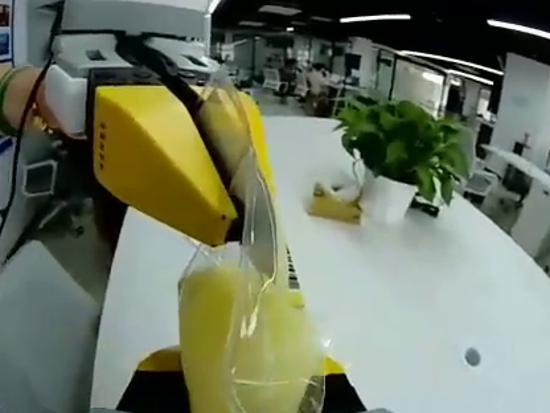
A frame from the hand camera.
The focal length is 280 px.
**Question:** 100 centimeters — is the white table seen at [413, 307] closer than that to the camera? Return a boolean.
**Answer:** true

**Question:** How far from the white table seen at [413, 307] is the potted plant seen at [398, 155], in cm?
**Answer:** About 31.0 centimeters apart.

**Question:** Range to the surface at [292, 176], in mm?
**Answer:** 914 millimeters from the camera.

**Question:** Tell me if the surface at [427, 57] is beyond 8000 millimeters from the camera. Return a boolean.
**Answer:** false

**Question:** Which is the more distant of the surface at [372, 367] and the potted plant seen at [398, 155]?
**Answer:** My answer is the potted plant seen at [398, 155].

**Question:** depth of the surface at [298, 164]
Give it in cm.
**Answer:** Depth: 102.0 centimeters.

